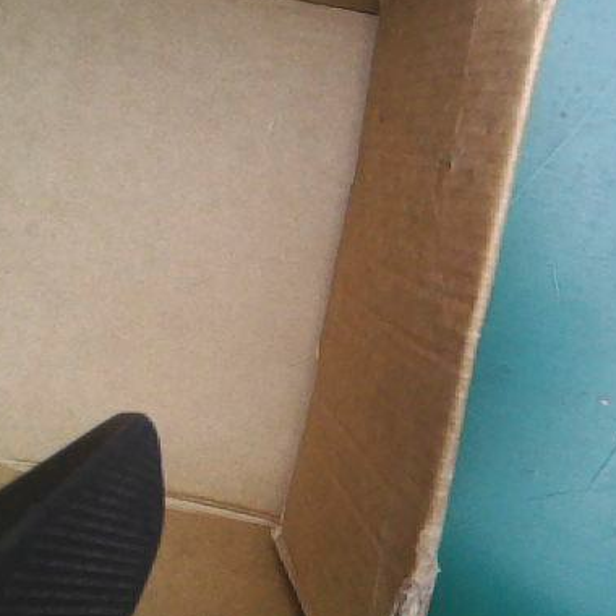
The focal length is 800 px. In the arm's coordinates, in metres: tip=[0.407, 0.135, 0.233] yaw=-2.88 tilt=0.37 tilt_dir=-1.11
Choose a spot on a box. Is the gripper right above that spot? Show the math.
Box: at (154, 98)
Where the gripper would land: (448, 423)
Error right in the picture ≈ -0.105 m
Error up in the picture ≈ 0.085 m
Picture right, in the arm's axes = (cos(yaw), sin(yaw)) = (cos(-2.88), sin(-2.88)) = (-0.966, -0.259)
Picture up, in the arm's axes = (-sin(yaw), cos(yaw)) = (0.259, -0.966)
Move = error right × picture right + error up × picture up = -0.105 × (-0.966, -0.259) + 0.085 × (0.259, -0.966) = (0.123, -0.055) m
Goal = tip + move = (0.407, 0.135) + (0.123, -0.055) = (0.530, 0.080) m
Distance to move = √(0.123² + (-0.055)²) = 0.135 m
Lined up (within 0.02 m)? 0.135 ≥ 0.02, so no
